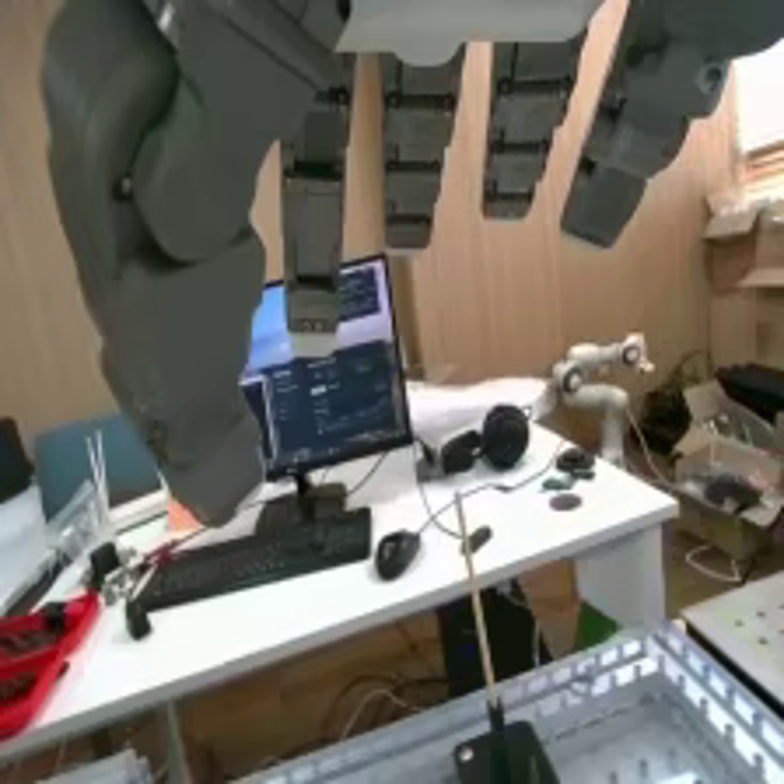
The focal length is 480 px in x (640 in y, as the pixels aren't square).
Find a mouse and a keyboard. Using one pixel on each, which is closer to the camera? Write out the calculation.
Mouse: pixel (397, 551), depth ≈ 79.1 cm
Keyboard: pixel (348, 537), depth ≈ 90.2 cm
Depths: 79.1 < 90.2
Closer: mouse
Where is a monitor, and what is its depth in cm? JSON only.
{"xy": [348, 404], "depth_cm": 104.5}
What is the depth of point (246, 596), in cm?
82.0
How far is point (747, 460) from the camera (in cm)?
196.5
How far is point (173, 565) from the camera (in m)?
0.94
